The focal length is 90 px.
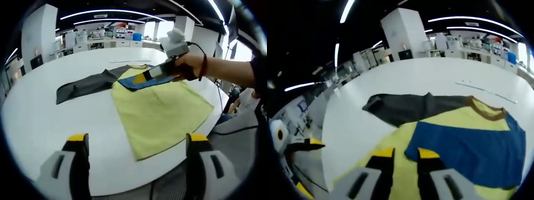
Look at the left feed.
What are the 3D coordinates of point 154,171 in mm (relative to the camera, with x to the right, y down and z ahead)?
(34, 140, 124)

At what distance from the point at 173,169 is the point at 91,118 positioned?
22.5 cm

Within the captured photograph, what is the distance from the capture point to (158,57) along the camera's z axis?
2.587ft

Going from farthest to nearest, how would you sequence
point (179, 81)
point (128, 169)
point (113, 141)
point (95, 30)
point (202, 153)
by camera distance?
1. point (95, 30)
2. point (179, 81)
3. point (113, 141)
4. point (128, 169)
5. point (202, 153)

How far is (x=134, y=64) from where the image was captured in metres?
0.53

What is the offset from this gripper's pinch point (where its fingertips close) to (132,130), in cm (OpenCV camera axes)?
(-0.9, 2.3, 6.7)

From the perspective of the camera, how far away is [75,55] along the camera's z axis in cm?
71.6

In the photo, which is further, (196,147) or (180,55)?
(180,55)

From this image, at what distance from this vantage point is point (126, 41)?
208.6cm

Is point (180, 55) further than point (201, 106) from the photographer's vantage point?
No

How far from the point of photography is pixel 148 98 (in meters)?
0.28

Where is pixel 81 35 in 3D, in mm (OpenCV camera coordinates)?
(-1413, -1624, 1483)

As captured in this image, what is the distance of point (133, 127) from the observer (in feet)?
0.65

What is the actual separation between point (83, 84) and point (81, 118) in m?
0.16

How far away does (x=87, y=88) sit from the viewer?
0.28m

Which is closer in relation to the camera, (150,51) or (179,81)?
(179,81)

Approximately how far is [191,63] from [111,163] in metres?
0.28

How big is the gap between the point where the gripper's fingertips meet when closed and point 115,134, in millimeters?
76

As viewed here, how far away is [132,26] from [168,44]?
5.69 meters

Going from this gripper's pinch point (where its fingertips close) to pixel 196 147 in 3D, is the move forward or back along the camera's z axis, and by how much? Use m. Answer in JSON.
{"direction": "back", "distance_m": 0.059}

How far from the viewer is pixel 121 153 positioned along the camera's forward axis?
148 millimetres

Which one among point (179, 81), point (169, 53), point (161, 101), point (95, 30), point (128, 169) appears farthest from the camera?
point (95, 30)

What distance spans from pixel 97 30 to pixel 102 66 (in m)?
5.56

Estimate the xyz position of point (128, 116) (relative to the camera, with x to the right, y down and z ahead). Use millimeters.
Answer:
(-21, 45, 223)

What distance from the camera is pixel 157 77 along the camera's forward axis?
8.91 inches

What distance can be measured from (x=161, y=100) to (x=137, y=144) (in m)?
0.17

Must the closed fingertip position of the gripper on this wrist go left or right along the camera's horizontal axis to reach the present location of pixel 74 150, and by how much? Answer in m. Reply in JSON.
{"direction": "left", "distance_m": 0.058}
